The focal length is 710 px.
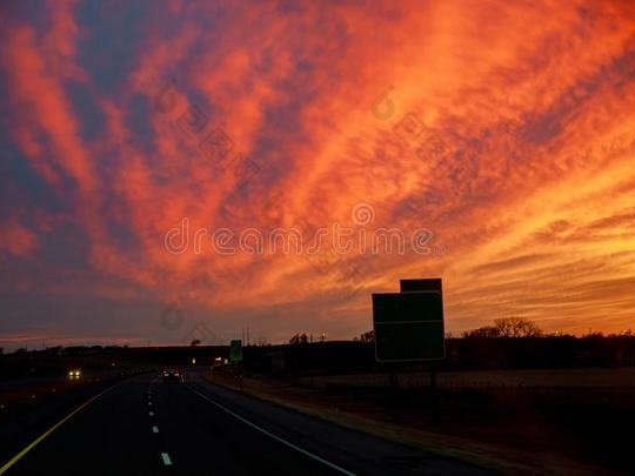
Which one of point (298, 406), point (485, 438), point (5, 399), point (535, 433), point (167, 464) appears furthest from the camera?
point (5, 399)

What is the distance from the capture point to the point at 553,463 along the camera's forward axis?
1742cm

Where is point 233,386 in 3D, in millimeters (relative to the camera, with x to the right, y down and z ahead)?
(-8455, 14908, 71543)

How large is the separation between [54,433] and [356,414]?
52.8ft

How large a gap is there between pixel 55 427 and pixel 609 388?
60570 mm

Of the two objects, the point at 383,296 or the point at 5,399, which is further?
the point at 5,399

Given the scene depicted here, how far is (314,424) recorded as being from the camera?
1061 inches

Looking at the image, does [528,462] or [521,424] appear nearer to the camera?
[528,462]

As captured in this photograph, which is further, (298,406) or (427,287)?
(298,406)

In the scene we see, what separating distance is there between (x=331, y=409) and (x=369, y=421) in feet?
31.2

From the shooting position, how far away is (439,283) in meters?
31.0

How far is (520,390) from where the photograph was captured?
6518cm

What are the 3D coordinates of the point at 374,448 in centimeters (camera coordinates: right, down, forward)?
(154, 568, 1922)

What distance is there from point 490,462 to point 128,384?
63018 millimetres

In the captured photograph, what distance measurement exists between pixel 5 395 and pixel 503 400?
39207 mm

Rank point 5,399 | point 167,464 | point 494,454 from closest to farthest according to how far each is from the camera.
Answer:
point 167,464
point 494,454
point 5,399

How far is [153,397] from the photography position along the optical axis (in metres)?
47.1

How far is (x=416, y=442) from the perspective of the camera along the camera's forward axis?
20.8m

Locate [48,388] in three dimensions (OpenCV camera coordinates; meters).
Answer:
(-26.36, 14.77, 69.62)

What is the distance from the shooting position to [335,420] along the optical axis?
95.2 ft

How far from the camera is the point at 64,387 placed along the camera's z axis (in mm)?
70689

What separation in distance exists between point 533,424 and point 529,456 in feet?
56.6

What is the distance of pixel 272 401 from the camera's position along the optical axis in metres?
44.3
